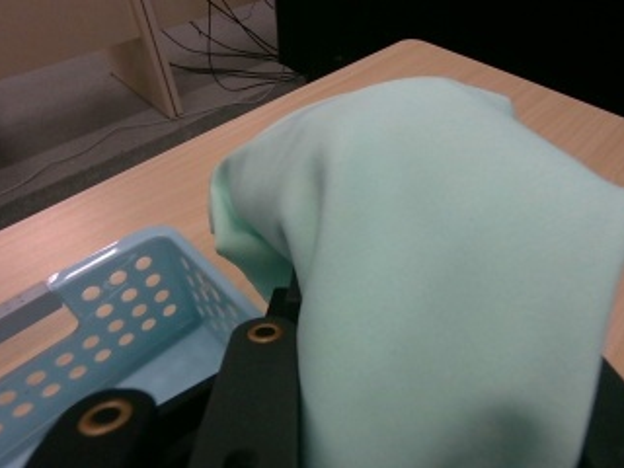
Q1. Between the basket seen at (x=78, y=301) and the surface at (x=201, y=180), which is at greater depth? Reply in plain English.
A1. That's the surface at (x=201, y=180).

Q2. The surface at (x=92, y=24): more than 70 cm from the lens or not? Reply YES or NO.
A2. YES

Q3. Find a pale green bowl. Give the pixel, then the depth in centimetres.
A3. I don't see the pale green bowl anywhere in the frame.

